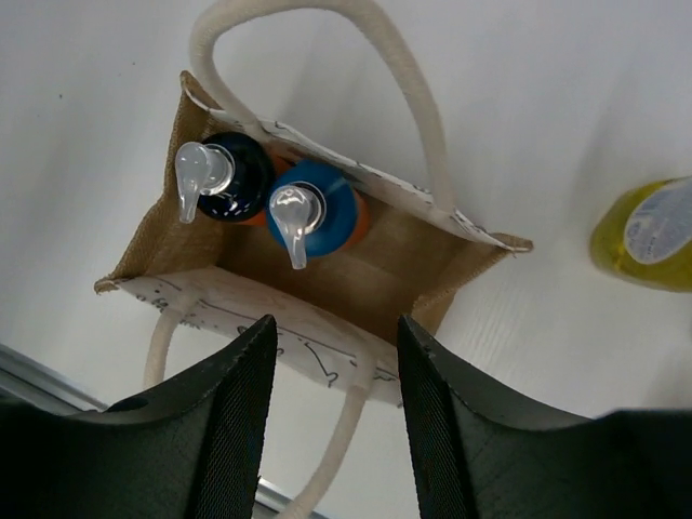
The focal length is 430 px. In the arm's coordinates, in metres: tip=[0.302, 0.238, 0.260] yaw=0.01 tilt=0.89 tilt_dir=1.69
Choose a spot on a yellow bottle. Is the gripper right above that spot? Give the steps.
Yellow bottle: at (648, 233)
Where the gripper would land: (371, 289)
Error right in the picture ≈ 0.194 m
Error up in the picture ≈ 0.045 m
Picture right, in the arm's axes = (cos(yaw), sin(yaw)) = (cos(0.01), sin(0.01)) = (1.000, 0.010)
Picture up, in the arm's axes = (-sin(yaw), cos(yaw)) = (-0.010, 1.000)
Move = error right · picture right + error up · picture up = 0.194 · (1.000, 0.010) + 0.045 · (-0.010, 1.000) = (0.194, 0.047) m
New position = tip + move = (0.302, 0.238) + (0.194, 0.047) = (0.496, 0.285) m
Distance to move = √(0.194² + 0.047²) = 0.200 m
Lined up (within 0.02 m)? 0.200 ≥ 0.02, so no
